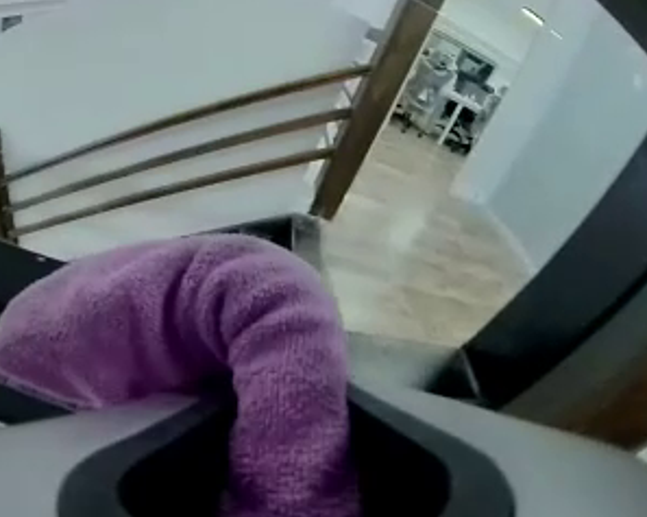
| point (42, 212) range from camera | 1.63 metres |
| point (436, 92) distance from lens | 4.00 metres |
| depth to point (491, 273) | 2.06 metres |
